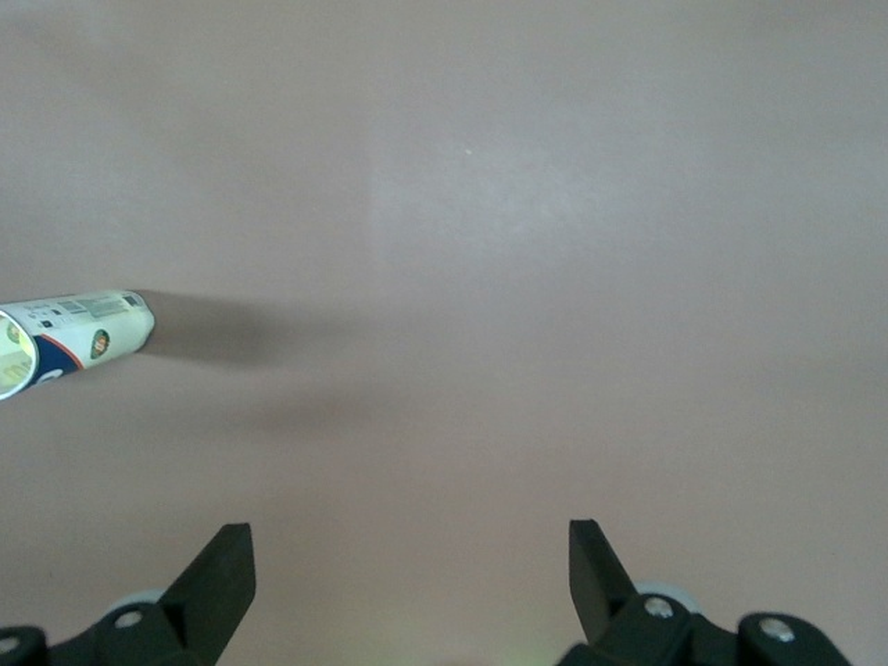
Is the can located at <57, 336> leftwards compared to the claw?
Yep
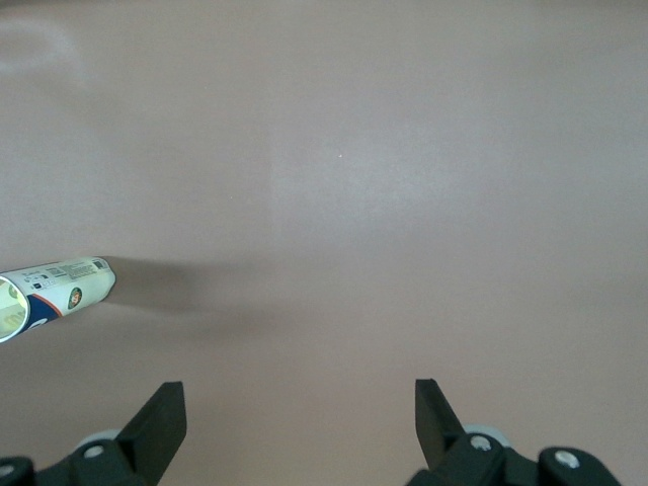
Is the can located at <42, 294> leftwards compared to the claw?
Yep
